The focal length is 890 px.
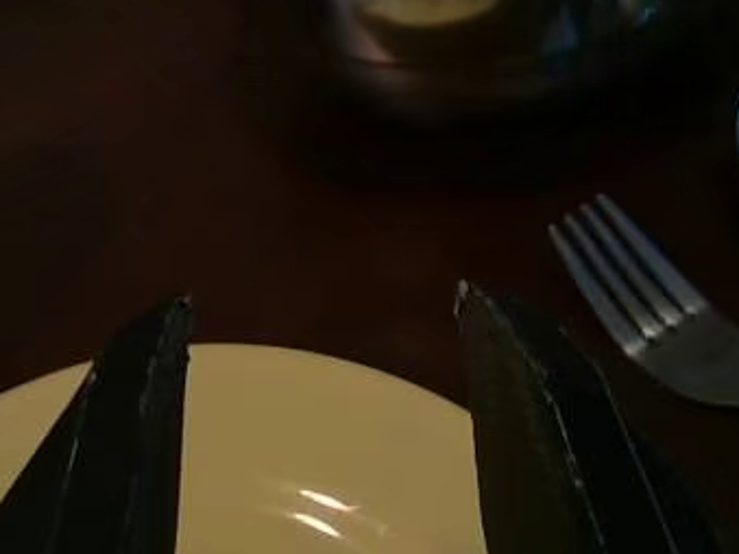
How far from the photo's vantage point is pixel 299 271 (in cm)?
24.4

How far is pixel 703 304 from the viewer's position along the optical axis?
218 mm

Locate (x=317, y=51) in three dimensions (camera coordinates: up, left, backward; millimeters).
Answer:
(60, 14, -235)

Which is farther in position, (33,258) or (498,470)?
(33,258)

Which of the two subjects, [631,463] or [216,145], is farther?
[216,145]

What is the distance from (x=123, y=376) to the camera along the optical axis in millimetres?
85

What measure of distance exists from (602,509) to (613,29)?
172 mm

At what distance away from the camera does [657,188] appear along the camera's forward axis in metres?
0.239

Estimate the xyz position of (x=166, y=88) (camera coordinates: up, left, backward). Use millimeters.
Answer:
(68, 72, -310)

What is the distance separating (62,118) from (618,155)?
19.0 cm

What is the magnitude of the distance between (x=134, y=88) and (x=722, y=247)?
0.657 feet

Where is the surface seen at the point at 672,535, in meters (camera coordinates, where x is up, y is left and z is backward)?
(-0.020, -0.023, -0.075)

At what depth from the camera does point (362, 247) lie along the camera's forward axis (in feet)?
0.802

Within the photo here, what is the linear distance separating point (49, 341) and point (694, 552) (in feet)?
0.670

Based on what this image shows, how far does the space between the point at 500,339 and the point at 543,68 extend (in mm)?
146

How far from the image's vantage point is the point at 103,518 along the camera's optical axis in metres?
0.070

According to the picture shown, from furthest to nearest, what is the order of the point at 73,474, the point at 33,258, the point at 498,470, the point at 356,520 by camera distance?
the point at 33,258 → the point at 356,520 → the point at 498,470 → the point at 73,474

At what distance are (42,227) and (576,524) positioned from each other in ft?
0.770

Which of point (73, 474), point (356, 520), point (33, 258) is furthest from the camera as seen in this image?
point (33, 258)

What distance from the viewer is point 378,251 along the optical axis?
9.56 inches

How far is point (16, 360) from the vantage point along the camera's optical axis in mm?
242

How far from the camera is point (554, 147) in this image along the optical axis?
25.4 centimetres
